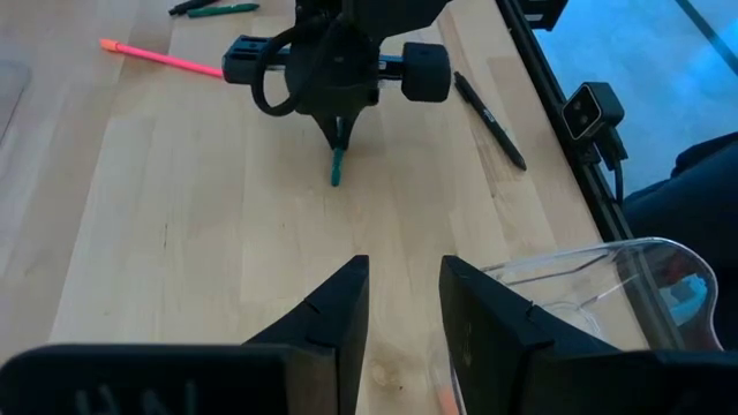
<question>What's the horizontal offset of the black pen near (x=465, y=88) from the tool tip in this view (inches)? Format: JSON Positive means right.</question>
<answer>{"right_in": 3.7}</answer>
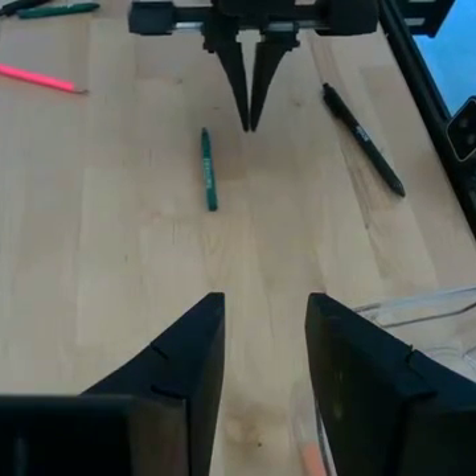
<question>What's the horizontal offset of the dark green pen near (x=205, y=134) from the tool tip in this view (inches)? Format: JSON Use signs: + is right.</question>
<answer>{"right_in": -1.3}</answer>
